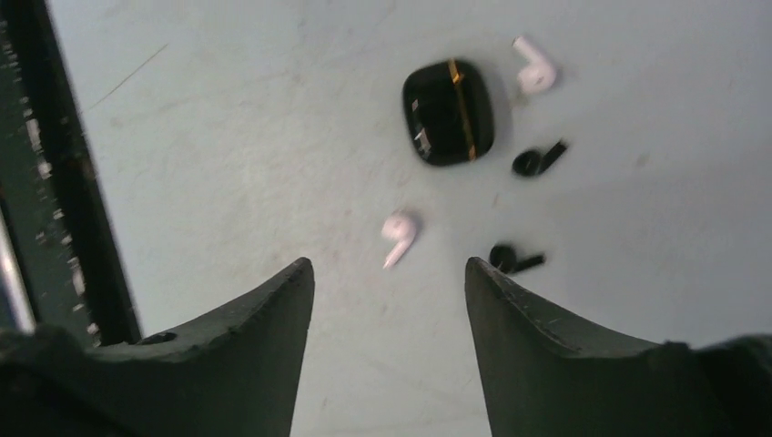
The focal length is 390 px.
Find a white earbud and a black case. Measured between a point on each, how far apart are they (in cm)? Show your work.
White earbud: pixel (400, 235), depth ≈ 21.6 cm
Black case: pixel (450, 111), depth ≈ 19.3 cm
Gap across the image ≈ 6.6 cm
Depth gap = 21.6 - 19.3 = 2.3 cm
Straight-line distance = sqrt(gap across the image^2 + depth gap^2) = sqrt(6.6^2 + 2.3^2) = 7.0 cm
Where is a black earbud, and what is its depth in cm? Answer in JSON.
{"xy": [514, 259], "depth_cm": 21.2}
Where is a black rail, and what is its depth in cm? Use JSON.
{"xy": [55, 182], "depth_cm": 25.9}
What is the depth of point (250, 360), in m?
0.085
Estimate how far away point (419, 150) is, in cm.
20.4
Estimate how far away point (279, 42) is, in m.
0.226
